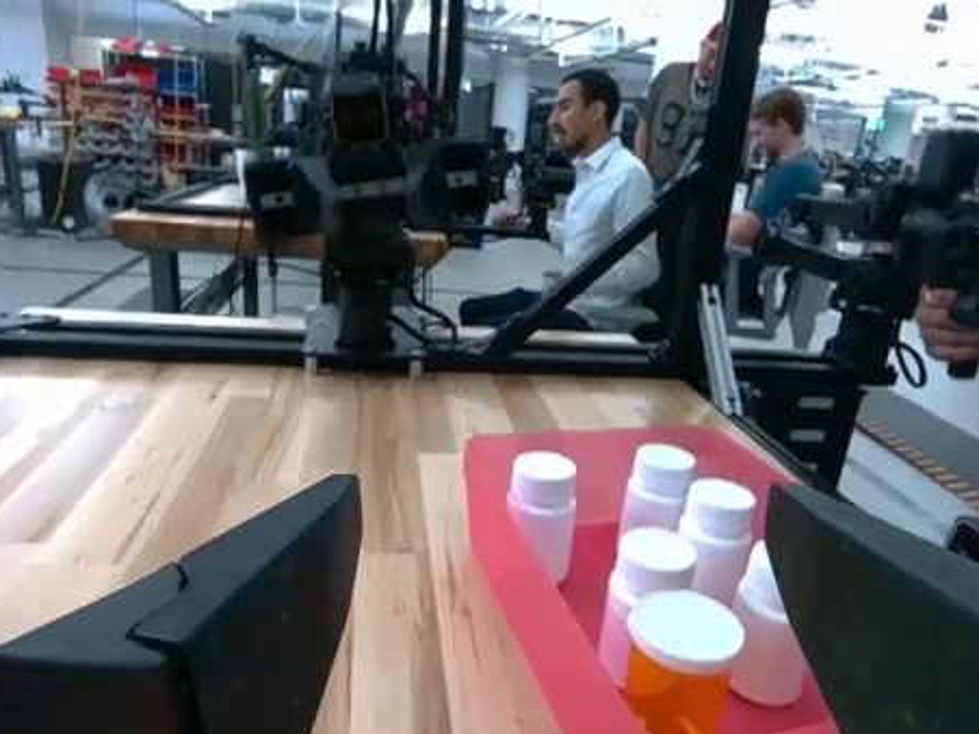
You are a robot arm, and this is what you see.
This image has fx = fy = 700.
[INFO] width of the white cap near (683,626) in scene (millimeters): 43
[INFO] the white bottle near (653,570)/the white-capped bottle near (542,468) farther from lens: white-capped bottle
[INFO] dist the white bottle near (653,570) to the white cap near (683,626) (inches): 1.5
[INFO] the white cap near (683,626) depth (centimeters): 28.9
